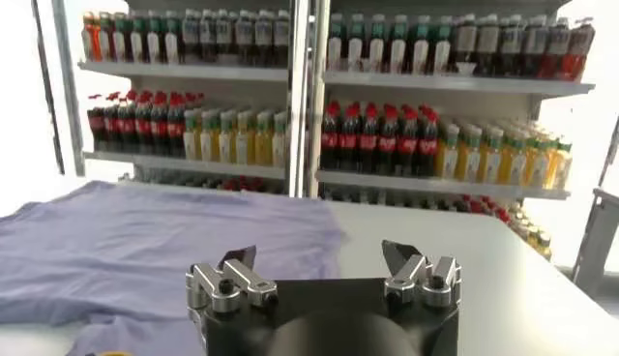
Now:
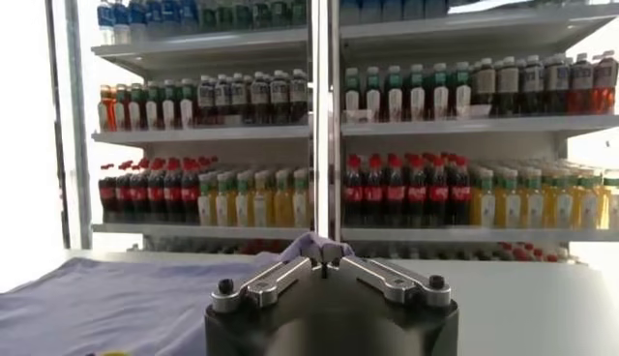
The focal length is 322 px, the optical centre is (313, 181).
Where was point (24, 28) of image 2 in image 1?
out of view
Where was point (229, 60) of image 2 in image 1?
out of view
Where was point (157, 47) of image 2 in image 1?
out of view
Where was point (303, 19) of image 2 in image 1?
out of view
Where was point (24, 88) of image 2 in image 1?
out of view
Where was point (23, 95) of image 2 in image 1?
out of view
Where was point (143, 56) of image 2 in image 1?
out of view
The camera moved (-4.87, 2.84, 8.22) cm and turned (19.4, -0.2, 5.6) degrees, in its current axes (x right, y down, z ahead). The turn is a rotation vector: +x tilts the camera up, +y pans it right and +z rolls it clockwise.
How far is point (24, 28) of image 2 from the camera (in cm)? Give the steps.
Same point in image 1: out of view, so can't triangulate
Estimated depth ~ 157.1 cm
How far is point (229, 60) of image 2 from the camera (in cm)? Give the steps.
Same point in image 1: out of view, so can't triangulate
Estimated depth ~ 133.8 cm
